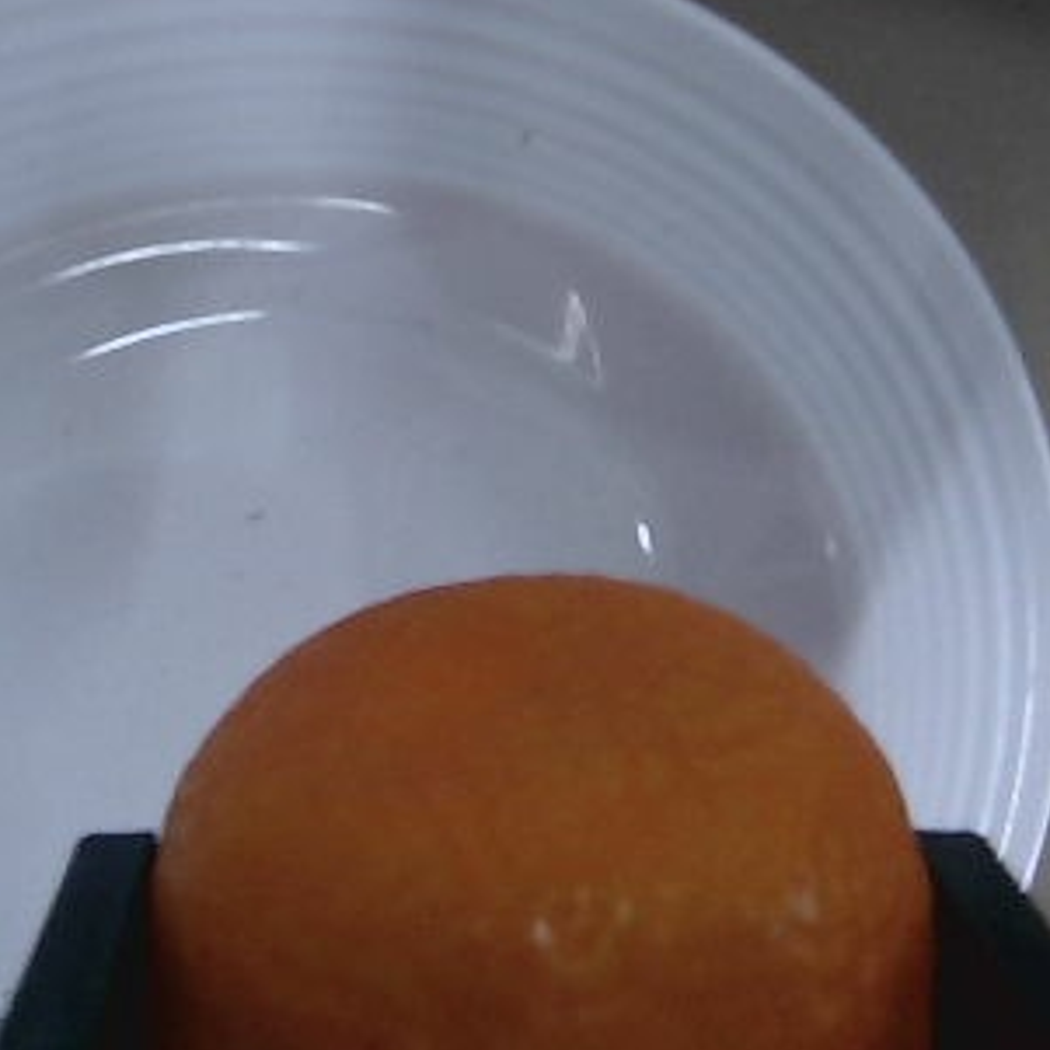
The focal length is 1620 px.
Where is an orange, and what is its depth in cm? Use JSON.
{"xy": [542, 866], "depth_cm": 12.8}
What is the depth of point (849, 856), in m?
0.13
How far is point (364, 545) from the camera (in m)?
0.21
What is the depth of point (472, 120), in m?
0.18
